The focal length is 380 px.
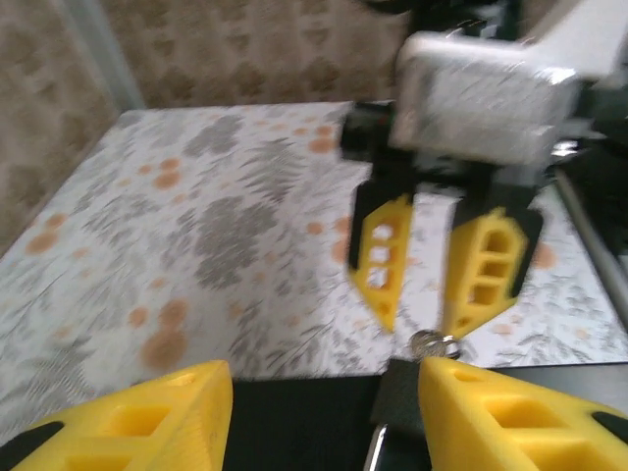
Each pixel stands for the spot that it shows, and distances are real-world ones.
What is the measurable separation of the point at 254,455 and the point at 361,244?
94 mm

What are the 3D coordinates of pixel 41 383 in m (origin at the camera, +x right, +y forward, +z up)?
(-0.267, 0.366, -0.142)

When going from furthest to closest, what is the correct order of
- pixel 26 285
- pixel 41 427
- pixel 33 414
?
pixel 26 285 > pixel 33 414 > pixel 41 427

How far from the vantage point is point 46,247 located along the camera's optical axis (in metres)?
0.49

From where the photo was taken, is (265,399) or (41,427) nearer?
(41,427)

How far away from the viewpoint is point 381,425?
5.63 inches

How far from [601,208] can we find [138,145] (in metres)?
0.68

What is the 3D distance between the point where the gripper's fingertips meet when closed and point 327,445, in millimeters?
70

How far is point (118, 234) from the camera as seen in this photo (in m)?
0.50

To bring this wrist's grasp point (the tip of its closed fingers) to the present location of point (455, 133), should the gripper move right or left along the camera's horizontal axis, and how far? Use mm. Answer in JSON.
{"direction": "right", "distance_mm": 36}

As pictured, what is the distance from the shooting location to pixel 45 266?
47.3 centimetres

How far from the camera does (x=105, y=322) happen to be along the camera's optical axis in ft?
1.34

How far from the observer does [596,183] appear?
0.44m

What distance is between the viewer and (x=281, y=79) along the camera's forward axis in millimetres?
720

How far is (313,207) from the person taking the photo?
497 mm

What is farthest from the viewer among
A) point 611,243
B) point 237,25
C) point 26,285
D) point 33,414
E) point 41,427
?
point 237,25

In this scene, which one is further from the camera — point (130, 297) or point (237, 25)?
point (237, 25)

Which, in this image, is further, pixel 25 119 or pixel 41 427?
pixel 25 119

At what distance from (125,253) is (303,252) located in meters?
0.23

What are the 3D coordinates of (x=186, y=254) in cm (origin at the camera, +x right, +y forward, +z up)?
(-15.8, 46.2, -2.2)

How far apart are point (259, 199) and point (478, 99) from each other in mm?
438

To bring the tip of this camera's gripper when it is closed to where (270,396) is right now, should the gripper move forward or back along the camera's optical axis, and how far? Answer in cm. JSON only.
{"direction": "forward", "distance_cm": 6.8}

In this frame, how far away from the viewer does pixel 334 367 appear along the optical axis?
1.146ft

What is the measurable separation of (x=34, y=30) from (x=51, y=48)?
33mm

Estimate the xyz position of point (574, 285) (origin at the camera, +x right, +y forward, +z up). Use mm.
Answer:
(259, 381, -49)

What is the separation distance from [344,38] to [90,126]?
18.87 inches

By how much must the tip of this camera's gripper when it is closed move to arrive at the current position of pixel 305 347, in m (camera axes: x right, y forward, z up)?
(-0.013, 0.271, -0.072)
